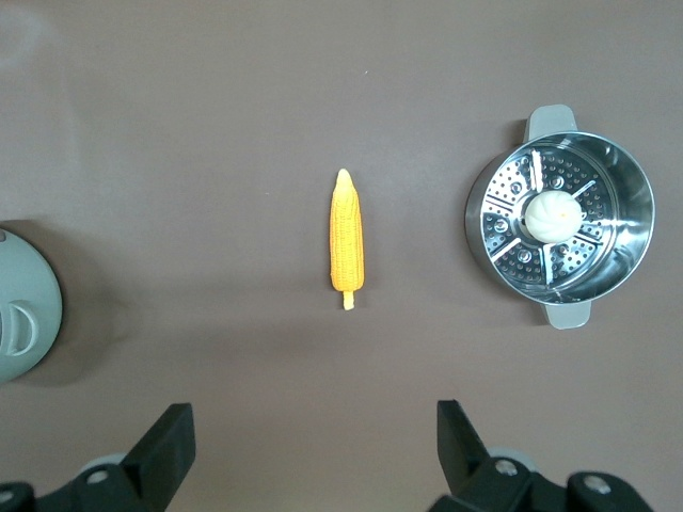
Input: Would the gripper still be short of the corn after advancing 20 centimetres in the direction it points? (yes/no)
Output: yes
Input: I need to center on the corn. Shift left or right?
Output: right
